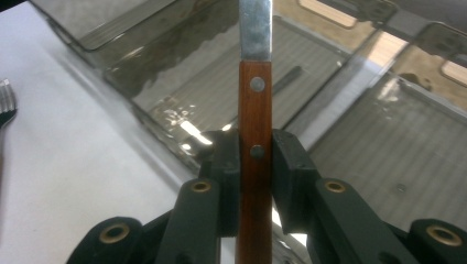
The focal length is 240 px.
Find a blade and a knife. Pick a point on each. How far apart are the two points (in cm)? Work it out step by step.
Blade: at (251, 33), depth ~ 9.2 cm
Knife: at (254, 105), depth ~ 8.8 cm
Offset across the image ~ 2.8 cm
Depth offset = 9.2 - 8.8 = 0.4 cm
Straight-line distance = sqrt(offset across the image**2 + depth offset**2) = sqrt(2.8**2 + 0.4**2) = 2.8 cm
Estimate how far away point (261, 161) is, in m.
0.086
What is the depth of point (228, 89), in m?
0.291
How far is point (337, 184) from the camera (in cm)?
6.6
